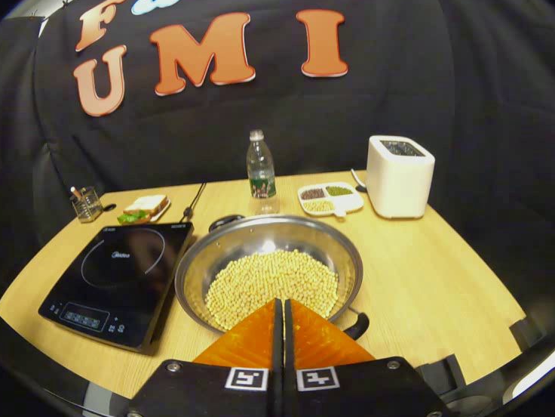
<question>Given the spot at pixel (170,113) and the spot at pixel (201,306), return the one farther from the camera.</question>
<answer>spot at pixel (170,113)</answer>
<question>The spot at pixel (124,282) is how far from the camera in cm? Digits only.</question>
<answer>32.0</answer>
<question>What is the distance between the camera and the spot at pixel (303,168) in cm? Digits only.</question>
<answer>84.3</answer>
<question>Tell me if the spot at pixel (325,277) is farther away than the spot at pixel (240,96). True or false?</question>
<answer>False</answer>
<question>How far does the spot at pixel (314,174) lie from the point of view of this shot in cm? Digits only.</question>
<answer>78.0</answer>
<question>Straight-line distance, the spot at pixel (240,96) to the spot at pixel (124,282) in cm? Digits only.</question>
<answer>68.4</answer>
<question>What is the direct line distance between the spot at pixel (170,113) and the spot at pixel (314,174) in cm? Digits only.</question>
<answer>54.7</answer>
